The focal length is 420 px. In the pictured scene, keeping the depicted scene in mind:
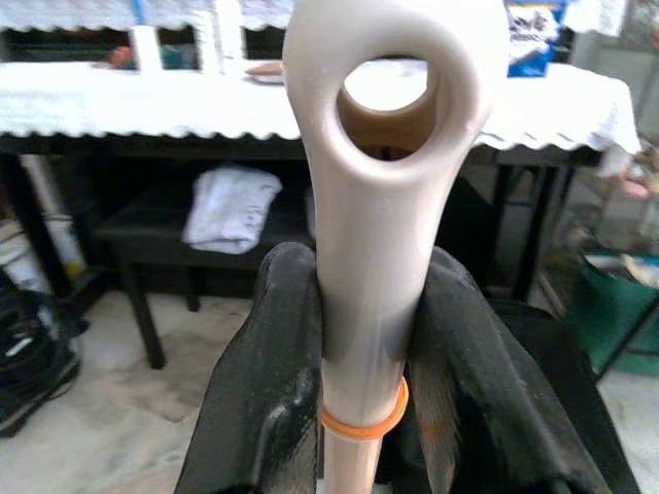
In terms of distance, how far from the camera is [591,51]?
38.12 inches

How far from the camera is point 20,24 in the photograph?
103.9cm

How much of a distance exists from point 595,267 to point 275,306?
1.23 meters

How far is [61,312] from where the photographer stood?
3.409ft

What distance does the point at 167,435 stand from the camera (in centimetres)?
94.5

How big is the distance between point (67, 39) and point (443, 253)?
1305 millimetres

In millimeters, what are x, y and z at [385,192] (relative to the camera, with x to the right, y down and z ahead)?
(8, -8, 61)

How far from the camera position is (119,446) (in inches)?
36.35

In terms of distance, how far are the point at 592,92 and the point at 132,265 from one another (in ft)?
3.29

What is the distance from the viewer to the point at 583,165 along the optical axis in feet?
2.57

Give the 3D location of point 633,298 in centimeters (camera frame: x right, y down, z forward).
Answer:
(72.2, 13.0, 99.4)

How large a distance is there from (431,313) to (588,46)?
1141mm

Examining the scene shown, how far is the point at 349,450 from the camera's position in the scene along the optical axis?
4.57 inches

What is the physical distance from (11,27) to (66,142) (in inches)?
17.85

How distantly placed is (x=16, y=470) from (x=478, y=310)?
116.7cm

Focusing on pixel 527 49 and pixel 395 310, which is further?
pixel 527 49

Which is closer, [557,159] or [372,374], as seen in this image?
[372,374]

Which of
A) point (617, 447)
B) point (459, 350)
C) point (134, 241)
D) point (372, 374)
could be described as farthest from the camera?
point (134, 241)

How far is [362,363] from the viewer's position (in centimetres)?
8.9

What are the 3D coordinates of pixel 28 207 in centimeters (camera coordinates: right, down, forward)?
(-80.7, -9.9, 107.9)

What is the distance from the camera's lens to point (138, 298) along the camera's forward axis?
99.7cm

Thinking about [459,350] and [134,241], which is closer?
[459,350]

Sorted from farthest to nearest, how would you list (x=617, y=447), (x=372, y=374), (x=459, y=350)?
(x=617, y=447), (x=372, y=374), (x=459, y=350)
